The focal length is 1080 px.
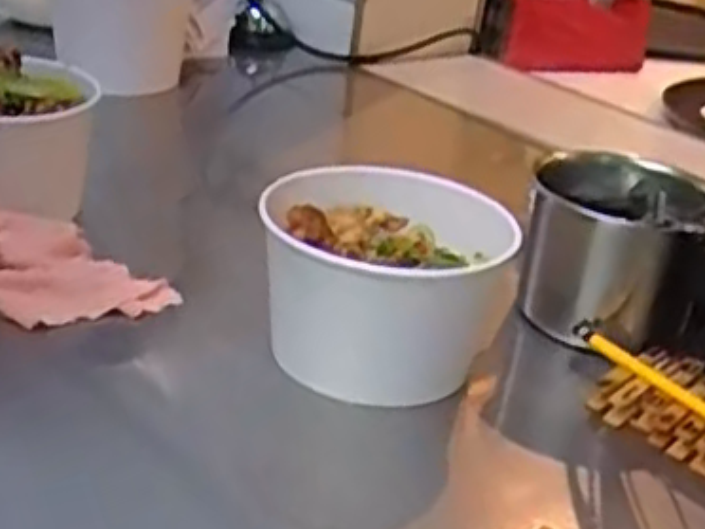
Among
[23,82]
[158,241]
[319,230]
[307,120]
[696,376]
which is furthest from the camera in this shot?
[307,120]

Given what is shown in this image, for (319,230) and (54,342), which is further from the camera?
(54,342)

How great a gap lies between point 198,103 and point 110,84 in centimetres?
12.1

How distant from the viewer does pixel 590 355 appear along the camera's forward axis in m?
0.638

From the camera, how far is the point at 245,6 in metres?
1.104

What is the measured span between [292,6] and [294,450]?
0.735m

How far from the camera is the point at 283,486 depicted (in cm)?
62.3

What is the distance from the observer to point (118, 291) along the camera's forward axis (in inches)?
24.58

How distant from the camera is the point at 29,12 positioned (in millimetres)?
1101

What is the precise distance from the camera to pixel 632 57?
131.0 cm

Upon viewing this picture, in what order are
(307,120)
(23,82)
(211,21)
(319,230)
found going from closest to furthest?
(319,230) < (23,82) < (211,21) < (307,120)

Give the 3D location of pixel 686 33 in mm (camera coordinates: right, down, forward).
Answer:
(443, -306, 1446)

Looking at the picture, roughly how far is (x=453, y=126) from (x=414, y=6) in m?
0.143

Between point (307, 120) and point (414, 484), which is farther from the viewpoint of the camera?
point (307, 120)

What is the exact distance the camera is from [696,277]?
2.068ft

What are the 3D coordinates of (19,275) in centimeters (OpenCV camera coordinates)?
(-19.0, 0.7, 61.4)

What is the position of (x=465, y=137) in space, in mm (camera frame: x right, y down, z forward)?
(116, -130, 1114)

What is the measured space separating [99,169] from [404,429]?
289mm

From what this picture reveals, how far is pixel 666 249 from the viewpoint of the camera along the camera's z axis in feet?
2.051

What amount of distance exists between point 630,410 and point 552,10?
762mm

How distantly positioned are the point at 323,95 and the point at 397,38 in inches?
3.87

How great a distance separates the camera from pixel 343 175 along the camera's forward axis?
0.631m
